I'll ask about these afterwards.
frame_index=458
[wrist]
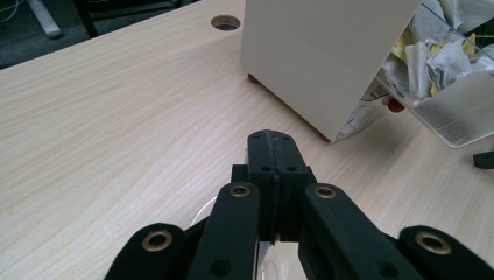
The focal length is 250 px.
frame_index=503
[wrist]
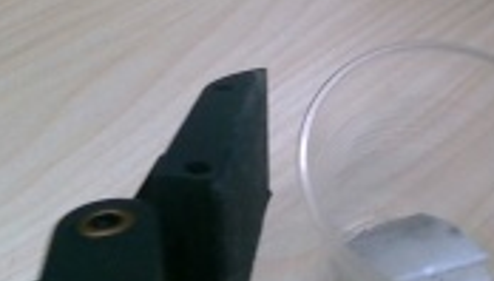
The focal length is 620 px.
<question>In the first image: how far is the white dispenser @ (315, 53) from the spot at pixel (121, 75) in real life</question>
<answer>Straight-line distance, the spot at pixel (121, 75) to the white dispenser @ (315, 53): 24.8 cm.</answer>
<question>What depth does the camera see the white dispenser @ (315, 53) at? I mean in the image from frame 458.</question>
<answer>The scene depth at the white dispenser @ (315, 53) is 23.2 cm.</answer>
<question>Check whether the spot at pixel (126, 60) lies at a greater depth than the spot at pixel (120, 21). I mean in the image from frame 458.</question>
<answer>no</answer>
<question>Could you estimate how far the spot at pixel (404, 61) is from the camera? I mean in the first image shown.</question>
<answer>The z-distance from the camera to the spot at pixel (404, 61) is 19.4 cm.</answer>
